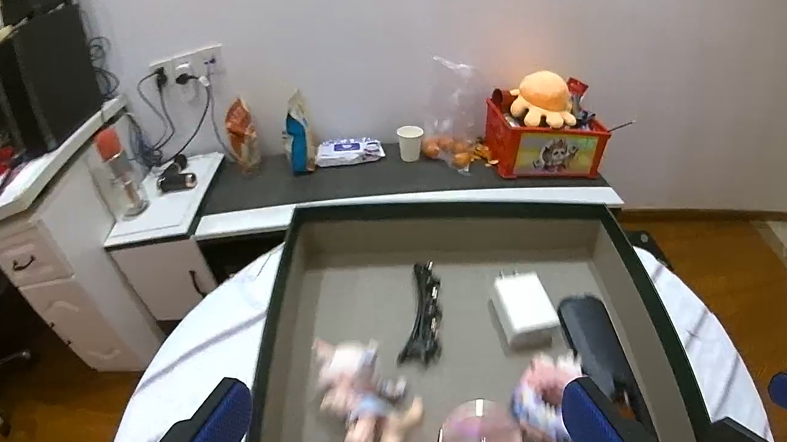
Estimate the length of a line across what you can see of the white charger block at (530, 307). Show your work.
True span: about 4.6 cm
Opposite edges: (496, 321), (550, 299)
Span in pixels = sqrt((550 - 496)^2 + (321 - 299)^2) = 58 px
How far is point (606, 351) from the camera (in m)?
0.252
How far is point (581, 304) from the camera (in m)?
0.285
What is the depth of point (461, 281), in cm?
32.0
